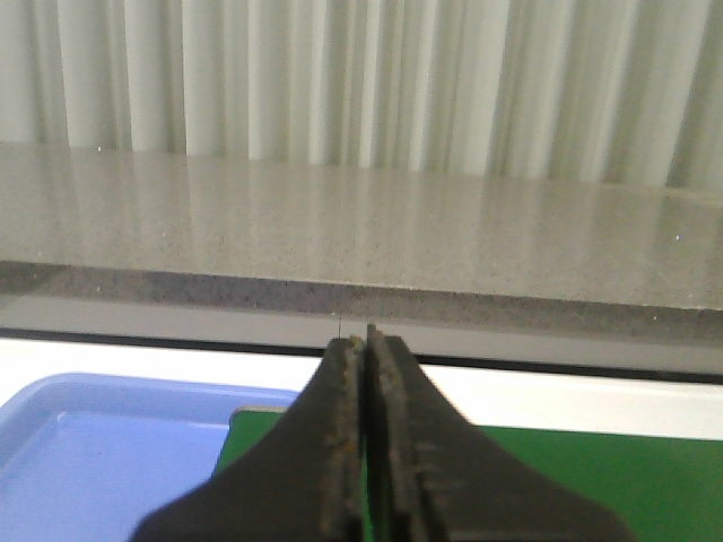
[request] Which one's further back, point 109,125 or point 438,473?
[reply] Point 109,125
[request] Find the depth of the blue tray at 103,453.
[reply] About 44.9 cm
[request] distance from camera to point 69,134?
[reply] About 107.5 cm
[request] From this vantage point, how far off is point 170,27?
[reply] About 103.4 cm
